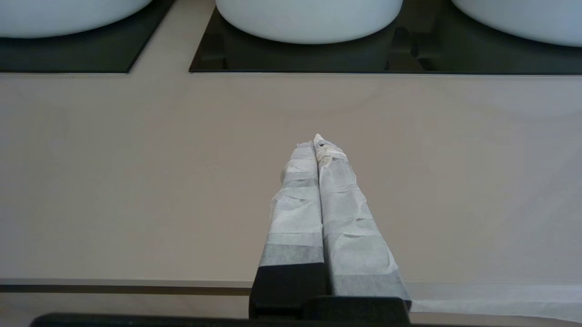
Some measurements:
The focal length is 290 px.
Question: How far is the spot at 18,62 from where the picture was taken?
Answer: It's roughly 16.1 in from the lens.

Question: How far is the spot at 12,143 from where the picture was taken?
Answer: It's roughly 12.6 in from the lens.

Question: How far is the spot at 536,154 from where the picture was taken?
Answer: It's roughly 11.5 in from the lens.

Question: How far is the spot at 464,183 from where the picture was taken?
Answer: It's roughly 10.7 in from the lens.

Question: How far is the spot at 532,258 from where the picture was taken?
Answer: It's roughly 9.0 in from the lens.

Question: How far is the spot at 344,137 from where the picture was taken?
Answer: It's roughly 12.3 in from the lens.

